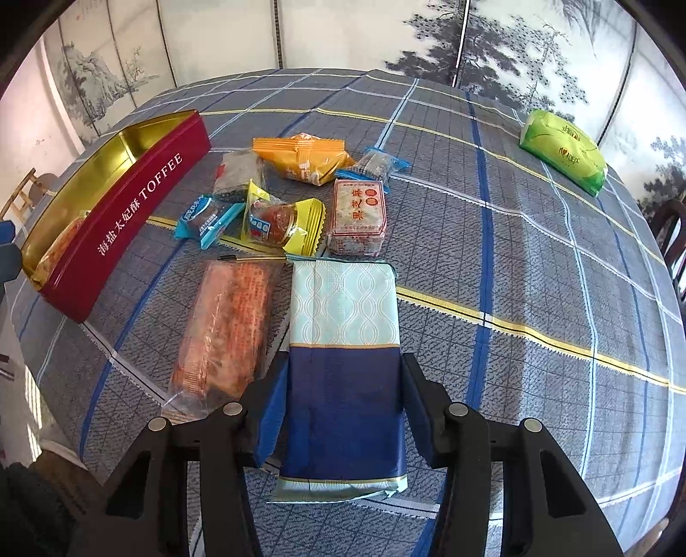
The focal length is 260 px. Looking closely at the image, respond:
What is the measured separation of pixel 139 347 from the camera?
0.125 meters

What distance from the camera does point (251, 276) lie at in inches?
5.20

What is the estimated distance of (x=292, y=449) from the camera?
0.292 feet

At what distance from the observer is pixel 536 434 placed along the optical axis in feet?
0.183

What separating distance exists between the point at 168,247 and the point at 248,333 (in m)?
0.112

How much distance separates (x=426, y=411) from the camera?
76 mm

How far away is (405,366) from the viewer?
10.4 cm

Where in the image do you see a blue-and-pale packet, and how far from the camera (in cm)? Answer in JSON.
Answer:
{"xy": [343, 300], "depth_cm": 12.4}

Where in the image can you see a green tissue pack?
[562, 150]

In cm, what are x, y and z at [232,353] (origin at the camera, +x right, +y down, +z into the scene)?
(-5.1, 2.9, 11.0)

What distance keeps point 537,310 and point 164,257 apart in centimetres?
26.1

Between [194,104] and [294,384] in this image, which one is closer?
[294,384]

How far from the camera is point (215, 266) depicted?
0.431 ft

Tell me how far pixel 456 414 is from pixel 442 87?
1.793 ft

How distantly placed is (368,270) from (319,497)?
0.107 metres

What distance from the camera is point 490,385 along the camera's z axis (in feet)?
0.387

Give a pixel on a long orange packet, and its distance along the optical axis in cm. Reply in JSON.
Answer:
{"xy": [227, 326], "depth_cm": 11.6}

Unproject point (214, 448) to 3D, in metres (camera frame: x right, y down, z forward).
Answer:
(-0.036, 0.043, 0.056)

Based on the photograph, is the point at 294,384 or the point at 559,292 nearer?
the point at 294,384

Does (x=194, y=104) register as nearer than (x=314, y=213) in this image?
No
